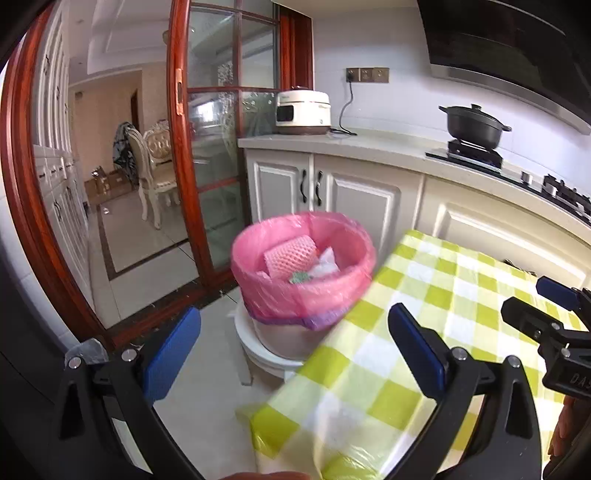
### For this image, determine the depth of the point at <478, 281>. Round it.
around 37 centimetres

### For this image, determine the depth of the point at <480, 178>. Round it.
around 40 centimetres

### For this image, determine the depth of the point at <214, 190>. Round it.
around 111 centimetres

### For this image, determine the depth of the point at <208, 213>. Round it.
around 113 centimetres

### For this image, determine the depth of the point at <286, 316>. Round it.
around 33 centimetres

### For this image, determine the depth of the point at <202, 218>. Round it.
around 110 centimetres

